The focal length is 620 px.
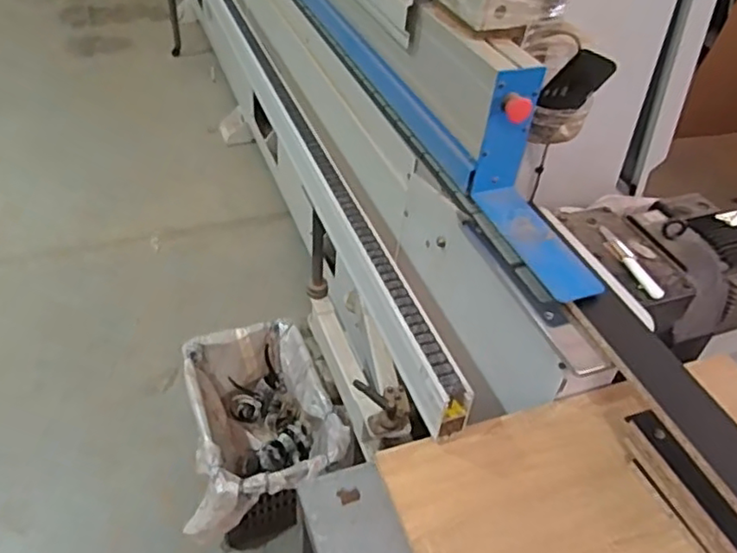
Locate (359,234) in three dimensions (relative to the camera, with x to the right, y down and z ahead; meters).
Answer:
(-0.015, -0.068, 0.994)

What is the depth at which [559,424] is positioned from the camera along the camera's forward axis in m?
0.87

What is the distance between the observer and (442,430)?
81.2cm

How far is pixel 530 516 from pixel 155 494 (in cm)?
106.7

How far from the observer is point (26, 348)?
5.976 ft

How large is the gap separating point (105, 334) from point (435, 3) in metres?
1.39

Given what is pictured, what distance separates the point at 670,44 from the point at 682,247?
540 millimetres

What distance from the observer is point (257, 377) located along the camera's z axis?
1740 mm

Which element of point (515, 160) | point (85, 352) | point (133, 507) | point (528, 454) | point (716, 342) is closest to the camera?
point (528, 454)

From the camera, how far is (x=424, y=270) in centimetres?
121.3

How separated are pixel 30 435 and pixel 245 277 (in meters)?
0.79

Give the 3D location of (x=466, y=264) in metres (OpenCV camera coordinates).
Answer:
(0.167, -0.021, 1.066)

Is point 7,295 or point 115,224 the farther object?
point 115,224

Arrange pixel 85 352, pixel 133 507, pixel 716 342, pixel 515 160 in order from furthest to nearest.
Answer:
pixel 85 352, pixel 133 507, pixel 716 342, pixel 515 160

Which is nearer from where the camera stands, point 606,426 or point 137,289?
point 606,426

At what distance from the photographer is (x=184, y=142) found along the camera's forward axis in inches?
108.24

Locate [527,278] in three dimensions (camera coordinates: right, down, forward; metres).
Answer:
(0.235, 0.002, 0.927)

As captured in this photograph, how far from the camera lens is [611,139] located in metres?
1.50

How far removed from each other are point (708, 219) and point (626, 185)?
1.480 feet

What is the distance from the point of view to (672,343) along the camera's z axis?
3.400ft

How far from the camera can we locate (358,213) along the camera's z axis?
1025 mm

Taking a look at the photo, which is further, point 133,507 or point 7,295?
point 7,295

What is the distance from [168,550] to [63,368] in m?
0.66
